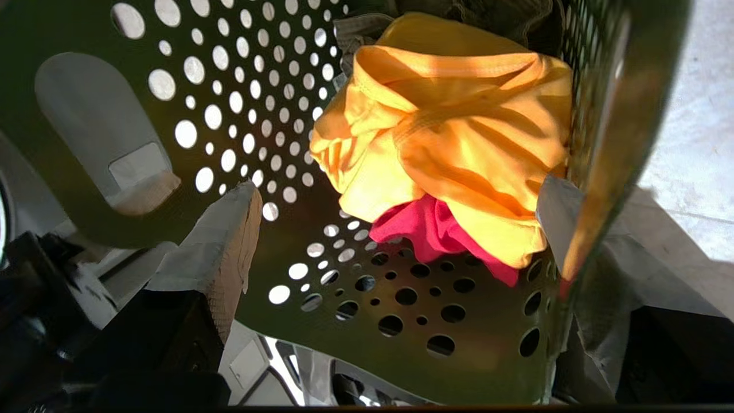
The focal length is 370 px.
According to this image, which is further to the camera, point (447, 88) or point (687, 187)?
point (687, 187)

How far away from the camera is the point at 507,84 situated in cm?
23.9

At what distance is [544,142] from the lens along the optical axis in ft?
0.725

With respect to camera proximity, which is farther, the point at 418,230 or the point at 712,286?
the point at 712,286

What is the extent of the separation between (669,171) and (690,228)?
0.074 meters

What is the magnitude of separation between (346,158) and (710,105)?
13.28 inches

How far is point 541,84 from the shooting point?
0.230 meters

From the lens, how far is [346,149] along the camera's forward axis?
287 millimetres

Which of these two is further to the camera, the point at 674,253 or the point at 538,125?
the point at 674,253

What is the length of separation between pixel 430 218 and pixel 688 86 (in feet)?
0.915

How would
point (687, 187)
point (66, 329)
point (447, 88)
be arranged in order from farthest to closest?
point (687, 187)
point (447, 88)
point (66, 329)

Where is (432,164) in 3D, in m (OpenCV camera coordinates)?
(0.042, -0.029, 0.247)

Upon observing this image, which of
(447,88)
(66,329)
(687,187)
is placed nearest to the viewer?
(66,329)

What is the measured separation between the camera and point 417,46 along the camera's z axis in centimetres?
27.1

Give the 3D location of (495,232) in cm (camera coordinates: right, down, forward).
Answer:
(8.3, 1.6, 24.3)

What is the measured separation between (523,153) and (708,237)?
32.7 cm

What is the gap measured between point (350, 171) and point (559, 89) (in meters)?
0.153

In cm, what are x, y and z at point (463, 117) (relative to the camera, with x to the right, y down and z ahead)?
(6.0, -5.8, 23.4)

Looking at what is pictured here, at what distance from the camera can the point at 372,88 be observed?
0.836ft

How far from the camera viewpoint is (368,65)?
264mm

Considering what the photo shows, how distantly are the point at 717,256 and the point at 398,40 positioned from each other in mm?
421

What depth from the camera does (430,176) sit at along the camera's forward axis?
0.800 feet

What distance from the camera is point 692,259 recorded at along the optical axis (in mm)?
415
